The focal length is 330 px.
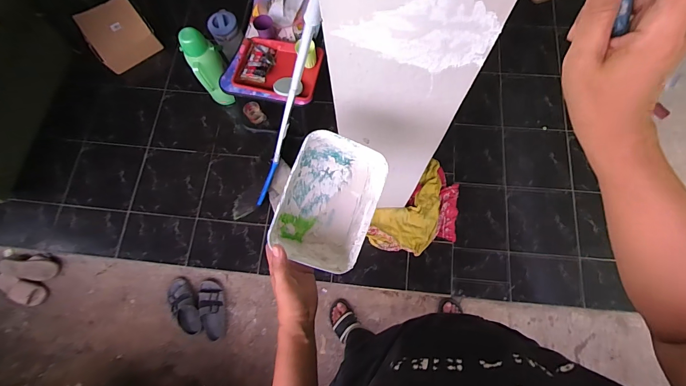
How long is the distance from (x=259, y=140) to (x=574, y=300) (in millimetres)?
1481

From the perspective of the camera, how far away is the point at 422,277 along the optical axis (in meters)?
1.30

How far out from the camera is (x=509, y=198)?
58.13 inches

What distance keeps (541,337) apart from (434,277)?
513mm

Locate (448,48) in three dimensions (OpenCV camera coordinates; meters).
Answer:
(0.145, -0.199, 0.448)

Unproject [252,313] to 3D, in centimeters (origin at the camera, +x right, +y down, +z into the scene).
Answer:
(-38.8, 51.5, 144.3)

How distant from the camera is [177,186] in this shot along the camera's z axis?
4.967 ft

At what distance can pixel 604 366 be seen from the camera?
1265 millimetres

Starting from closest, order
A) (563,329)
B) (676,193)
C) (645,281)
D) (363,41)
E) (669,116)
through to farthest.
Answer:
(676,193), (645,281), (363,41), (563,329), (669,116)

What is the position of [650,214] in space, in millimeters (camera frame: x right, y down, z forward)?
(267, 19, 280)

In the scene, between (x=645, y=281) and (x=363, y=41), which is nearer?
(x=645, y=281)

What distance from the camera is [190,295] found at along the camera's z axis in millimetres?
1411

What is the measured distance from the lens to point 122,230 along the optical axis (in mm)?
1438

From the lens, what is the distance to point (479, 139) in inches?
60.08

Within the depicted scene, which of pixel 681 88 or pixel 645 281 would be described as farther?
pixel 681 88

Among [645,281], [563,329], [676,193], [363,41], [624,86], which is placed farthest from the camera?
[563,329]

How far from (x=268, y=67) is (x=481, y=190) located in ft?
3.38

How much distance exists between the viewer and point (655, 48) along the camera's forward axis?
8.50 inches

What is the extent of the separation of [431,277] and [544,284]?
0.50 m

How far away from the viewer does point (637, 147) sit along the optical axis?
265mm

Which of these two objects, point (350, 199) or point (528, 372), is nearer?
point (528, 372)

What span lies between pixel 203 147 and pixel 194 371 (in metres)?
0.93

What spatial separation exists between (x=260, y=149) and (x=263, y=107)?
0.612 ft
